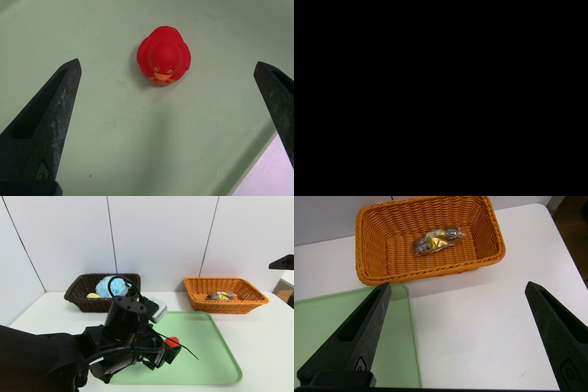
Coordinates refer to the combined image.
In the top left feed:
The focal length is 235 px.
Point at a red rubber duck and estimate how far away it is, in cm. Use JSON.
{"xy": [163, 55], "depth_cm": 17.4}
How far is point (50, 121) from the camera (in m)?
0.08
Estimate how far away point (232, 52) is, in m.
0.22
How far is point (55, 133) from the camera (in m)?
0.09
